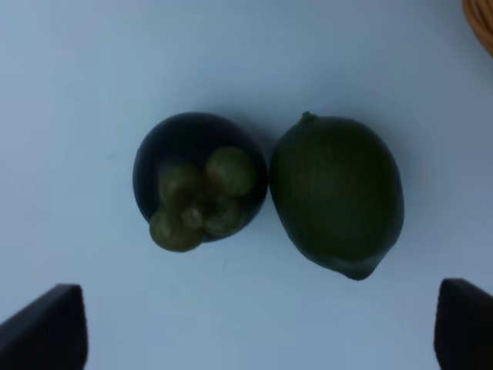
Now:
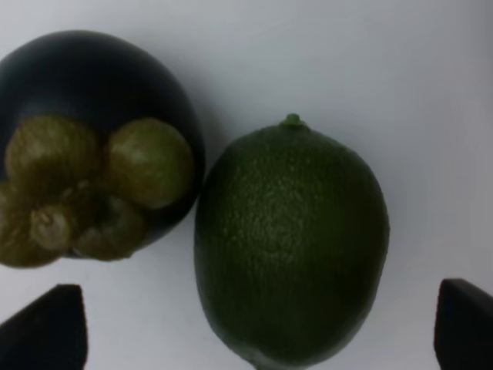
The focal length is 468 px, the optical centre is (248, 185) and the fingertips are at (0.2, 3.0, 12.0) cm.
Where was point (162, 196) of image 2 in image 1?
[242, 187]
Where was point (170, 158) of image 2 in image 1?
[238, 164]
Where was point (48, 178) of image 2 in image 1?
[183, 197]
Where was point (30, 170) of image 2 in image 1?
[173, 195]
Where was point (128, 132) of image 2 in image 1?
[212, 159]
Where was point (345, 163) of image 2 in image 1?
[343, 128]
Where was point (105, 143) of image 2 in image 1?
[203, 169]
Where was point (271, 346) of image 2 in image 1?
[343, 252]
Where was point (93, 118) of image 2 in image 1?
[193, 158]
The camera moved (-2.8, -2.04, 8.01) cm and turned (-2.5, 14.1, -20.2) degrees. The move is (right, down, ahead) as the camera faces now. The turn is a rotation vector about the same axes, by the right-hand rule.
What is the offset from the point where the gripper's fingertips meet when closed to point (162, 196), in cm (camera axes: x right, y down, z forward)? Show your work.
Same point in image 1: (242, 187)
Lens distortion: small
Without the rotation = (242, 187) rotated by (2.5, -14.1, 20.2) degrees = (130, 144)
Parallax in y = 144 - 196 = -52 px
Pixels from centre = 144 - 185 = -41 px
Depth = (focal length · move down - pixels from centre · move ahead) / parallax = (468 · (-2.04) - (-41) · 8.01) / (-52) = (-954.72 - (-328.41)) / (-52) = -626.31 / (-52) = 12.0 cm
Right of the camera = (x - centre x) · depth / focal length = (162 - 248) · 12.0 / 468 = -2.2 cm
Down from the camera = (y - centre y) · depth / focal length = (196 - 185) · 12.0 / 468 = 0.3 cm
From the fingertips = (right, down, depth) - fingertips = (-2.2, 0.3, 12.0) - (0.2, 3.0, 12.0) = (-2.4, -2.7, 0.0) cm
Between the fingers? no
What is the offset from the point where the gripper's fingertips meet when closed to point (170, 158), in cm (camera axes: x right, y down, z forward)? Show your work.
Same point in image 1: (238, 164)
Lens distortion: small
Without the rotation = (238, 164) rotated by (2.5, -14.1, 20.2) degrees = (134, 120)
Parallax in y = 120 - 158 = -38 px
Pixels from centre = 120 - 185 = -65 px
Depth = (focal length · move down - pixels from centre · move ahead) / parallax = (468 · (-2.04) - (-65) · 8.01) / (-38) = (-954.72 - (-520.65)) / (-38) = -434.07 / (-38) = 11.4 cm
Right of the camera = (x - centre x) · depth / focal length = (170 - 248) · 11.4 / 468 = -1.9 cm
Down from the camera = (y - centre y) · depth / focal length = (158 - 185) · 11.4 / 468 = -0.7 cm
From the fingertips = (right, down, depth) - fingertips = (-1.9, -0.7, 11.4) - (0.2, 3.0, 12.0) = (-2.1, -3.7, -0.6) cm
Between the fingers? no
